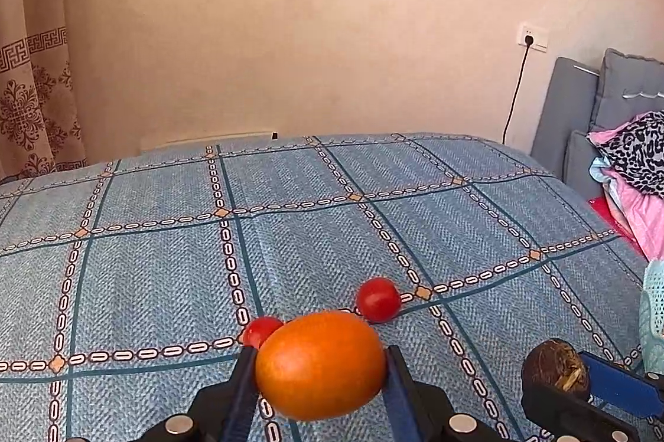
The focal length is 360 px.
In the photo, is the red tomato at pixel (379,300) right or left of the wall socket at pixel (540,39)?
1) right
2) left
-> 2
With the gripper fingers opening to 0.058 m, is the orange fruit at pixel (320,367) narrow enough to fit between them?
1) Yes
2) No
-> 1
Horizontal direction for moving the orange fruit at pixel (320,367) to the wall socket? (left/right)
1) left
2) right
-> 2
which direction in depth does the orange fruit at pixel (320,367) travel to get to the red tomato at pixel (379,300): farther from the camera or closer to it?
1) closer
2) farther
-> 2
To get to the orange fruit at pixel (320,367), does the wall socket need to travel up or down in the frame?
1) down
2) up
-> 1
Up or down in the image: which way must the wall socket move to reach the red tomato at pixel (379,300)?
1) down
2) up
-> 1
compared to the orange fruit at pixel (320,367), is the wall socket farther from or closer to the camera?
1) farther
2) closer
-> 1
